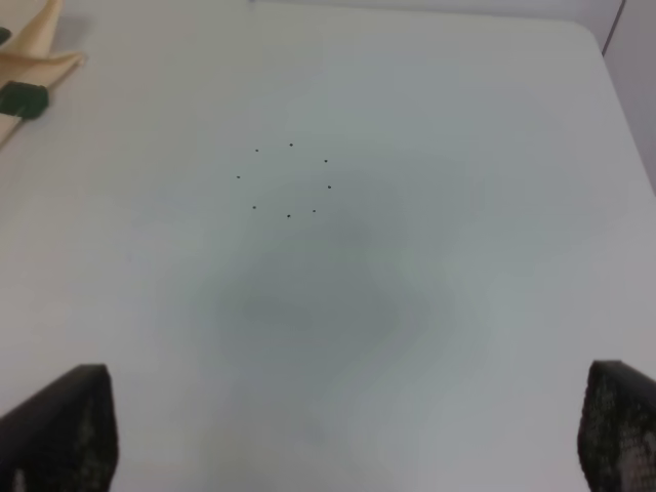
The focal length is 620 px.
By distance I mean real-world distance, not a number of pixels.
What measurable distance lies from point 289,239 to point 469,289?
142 mm

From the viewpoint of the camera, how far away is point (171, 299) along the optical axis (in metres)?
0.446

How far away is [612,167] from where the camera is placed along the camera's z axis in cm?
54.6

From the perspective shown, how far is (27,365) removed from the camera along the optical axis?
410 millimetres

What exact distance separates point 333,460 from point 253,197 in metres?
0.226

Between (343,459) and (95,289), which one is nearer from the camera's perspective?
(343,459)

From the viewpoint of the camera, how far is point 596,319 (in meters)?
0.447

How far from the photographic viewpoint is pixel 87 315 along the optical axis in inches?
17.14

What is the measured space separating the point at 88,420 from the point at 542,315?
39.3cm

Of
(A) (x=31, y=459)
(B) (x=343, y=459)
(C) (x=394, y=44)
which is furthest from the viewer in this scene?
(C) (x=394, y=44)

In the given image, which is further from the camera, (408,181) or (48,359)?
(408,181)

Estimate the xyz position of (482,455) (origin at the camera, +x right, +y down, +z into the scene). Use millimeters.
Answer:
(92, 127, 381)

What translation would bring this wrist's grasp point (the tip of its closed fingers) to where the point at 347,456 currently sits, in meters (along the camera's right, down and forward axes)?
(0.008, 0.096, 0.258)

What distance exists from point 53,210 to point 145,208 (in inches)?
2.75

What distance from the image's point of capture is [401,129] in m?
0.570

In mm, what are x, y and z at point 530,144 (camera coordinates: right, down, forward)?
(179, -92, 563)

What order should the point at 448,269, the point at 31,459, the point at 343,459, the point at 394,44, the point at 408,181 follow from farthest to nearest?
the point at 394,44
the point at 408,181
the point at 448,269
the point at 343,459
the point at 31,459

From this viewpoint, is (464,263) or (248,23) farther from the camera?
(248,23)

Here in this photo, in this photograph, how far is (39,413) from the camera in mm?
94

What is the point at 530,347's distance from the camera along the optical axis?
430 millimetres

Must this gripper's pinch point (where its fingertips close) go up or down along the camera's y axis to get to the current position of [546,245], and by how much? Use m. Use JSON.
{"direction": "up", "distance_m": 0.031}

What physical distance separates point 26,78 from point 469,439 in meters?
0.506

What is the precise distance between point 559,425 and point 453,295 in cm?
11.1

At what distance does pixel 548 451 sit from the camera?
1.262 feet

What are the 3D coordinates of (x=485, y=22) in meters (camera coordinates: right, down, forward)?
(0.169, -0.246, 0.687)

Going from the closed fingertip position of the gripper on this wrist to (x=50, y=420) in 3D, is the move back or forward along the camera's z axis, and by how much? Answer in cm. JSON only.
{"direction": "back", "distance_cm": 2.7}

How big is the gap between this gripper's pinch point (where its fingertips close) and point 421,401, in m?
0.296
